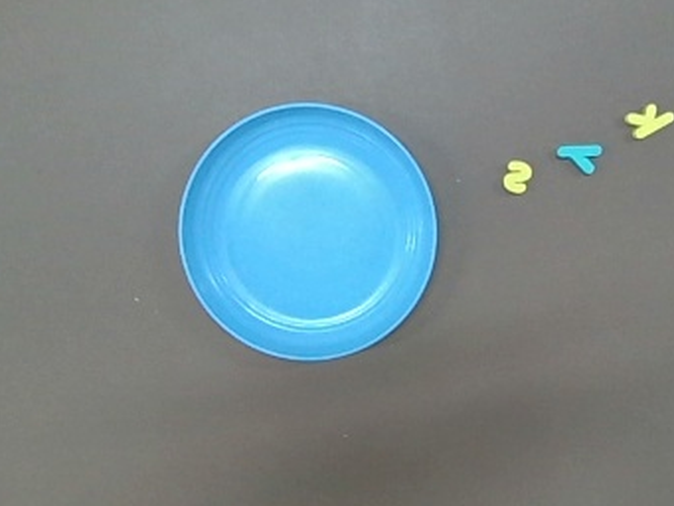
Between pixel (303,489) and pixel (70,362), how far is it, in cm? 22 cm.
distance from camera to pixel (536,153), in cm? 60 cm.
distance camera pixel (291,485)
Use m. 0.64 m.
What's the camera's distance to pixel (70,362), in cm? 63 cm.
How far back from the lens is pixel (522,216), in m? 0.61 m.
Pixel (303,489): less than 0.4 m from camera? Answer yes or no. No.
